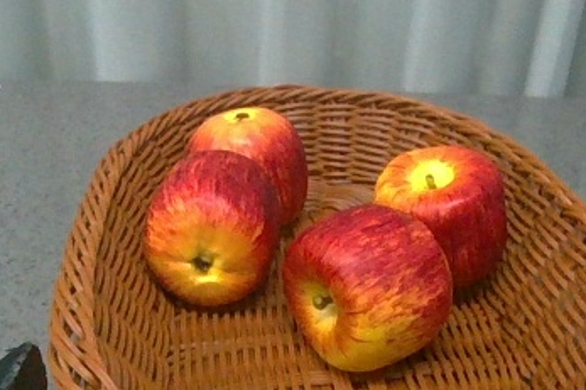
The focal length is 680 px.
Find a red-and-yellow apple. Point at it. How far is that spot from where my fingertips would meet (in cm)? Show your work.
Where the fingertips would meet: at (315, 355), depth: about 10.2 cm
Red-and-yellow apple: at (450, 186), depth: about 31.4 cm
Forward = object depth - fingertip depth = 31.4 - 10.2 = 21.2 cm
Right of the fingertips: about 8.1 cm
Down from the fingertips: about -3.4 cm
Total distance = sqrt(forward^2 + right^2 + down^2) = sqrt(21.2^2 + 8.1^2 + (-3.4)^2) = 22.9 cm
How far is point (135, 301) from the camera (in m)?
0.301
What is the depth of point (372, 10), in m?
0.650
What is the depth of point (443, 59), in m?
0.645
